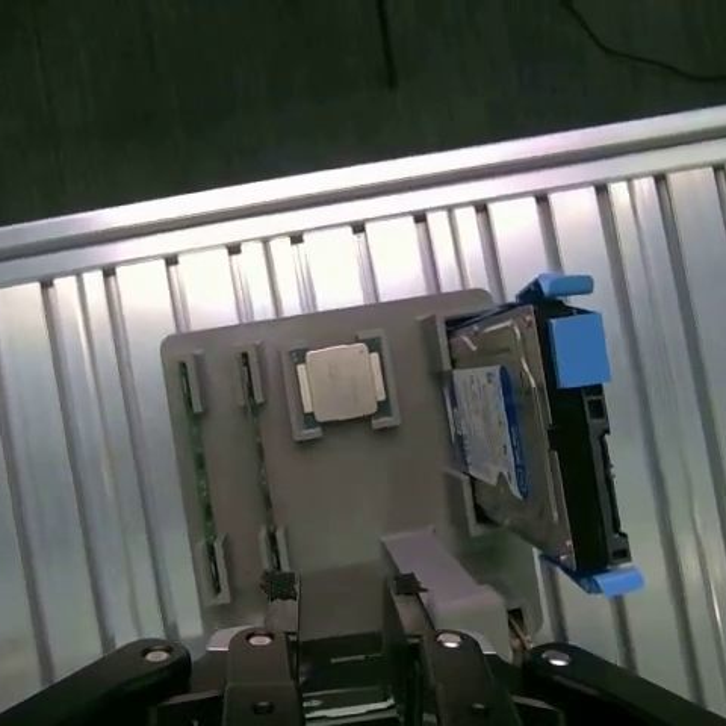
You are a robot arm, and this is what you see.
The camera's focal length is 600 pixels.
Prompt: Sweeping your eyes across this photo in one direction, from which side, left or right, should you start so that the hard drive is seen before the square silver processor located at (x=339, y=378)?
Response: right

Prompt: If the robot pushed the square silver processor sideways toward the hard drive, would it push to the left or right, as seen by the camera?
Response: right

